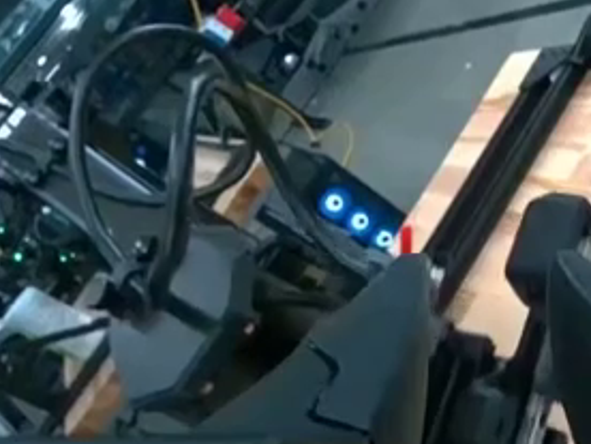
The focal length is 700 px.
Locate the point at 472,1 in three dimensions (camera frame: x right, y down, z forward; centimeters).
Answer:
(95.8, -120.3, 363.6)

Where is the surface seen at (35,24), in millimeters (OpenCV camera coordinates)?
(-1497, -1168, 4384)

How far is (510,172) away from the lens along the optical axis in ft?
2.319

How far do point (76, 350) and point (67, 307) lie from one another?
4.20 inches

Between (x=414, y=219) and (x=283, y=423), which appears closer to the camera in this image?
(x=283, y=423)

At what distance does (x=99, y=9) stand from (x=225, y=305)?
174.68 inches

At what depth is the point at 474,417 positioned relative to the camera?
0.248 m

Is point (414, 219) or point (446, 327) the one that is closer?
point (446, 327)

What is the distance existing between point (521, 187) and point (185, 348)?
526 millimetres

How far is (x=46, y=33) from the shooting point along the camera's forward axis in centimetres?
433.7

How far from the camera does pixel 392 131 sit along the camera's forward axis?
3.514 m

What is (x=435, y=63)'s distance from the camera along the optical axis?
3.551 m

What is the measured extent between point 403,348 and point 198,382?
0.192 meters

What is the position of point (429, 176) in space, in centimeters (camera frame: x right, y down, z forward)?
(56.3, -18.7, 287.4)

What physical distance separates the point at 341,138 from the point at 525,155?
3.433m

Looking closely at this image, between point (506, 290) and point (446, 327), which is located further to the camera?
point (506, 290)

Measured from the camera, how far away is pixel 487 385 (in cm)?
25.2

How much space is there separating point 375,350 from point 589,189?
0.592m

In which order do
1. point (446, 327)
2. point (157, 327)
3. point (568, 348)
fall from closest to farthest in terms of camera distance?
point (568, 348) → point (446, 327) → point (157, 327)

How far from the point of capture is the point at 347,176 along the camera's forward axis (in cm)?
228.7

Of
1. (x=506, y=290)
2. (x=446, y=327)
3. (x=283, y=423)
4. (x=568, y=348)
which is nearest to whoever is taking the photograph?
(x=283, y=423)

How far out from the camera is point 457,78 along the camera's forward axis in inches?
127.03

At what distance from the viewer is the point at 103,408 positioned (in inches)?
64.88
